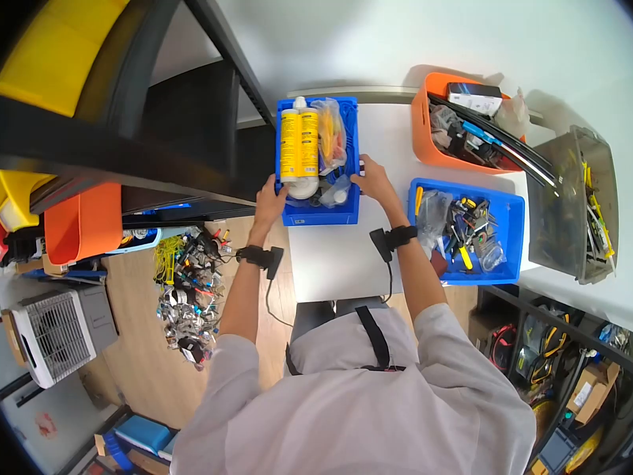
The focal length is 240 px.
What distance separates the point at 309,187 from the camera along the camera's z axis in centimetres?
58.2

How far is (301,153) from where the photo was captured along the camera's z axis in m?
0.53

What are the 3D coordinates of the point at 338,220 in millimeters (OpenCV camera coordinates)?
(58, -46, 647)

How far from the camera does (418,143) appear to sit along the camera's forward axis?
2.001ft

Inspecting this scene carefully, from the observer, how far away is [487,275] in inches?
26.33

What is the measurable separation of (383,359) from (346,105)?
572mm

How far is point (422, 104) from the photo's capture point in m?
0.54

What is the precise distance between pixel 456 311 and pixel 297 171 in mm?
1546

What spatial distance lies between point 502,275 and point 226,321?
859 mm

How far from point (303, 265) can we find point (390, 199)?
344 millimetres

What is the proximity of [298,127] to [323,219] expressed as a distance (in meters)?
0.25

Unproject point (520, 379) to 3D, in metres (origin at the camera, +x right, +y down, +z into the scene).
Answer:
(1.126, 0.804, 0.816)

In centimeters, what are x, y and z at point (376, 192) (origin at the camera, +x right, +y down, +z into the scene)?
(11.6, -8.7, 45.9)

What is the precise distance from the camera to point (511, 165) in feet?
1.91

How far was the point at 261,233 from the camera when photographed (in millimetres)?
484

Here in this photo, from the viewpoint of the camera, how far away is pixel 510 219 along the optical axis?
643 millimetres

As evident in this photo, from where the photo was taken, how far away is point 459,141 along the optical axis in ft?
1.77

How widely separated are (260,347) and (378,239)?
1365 millimetres
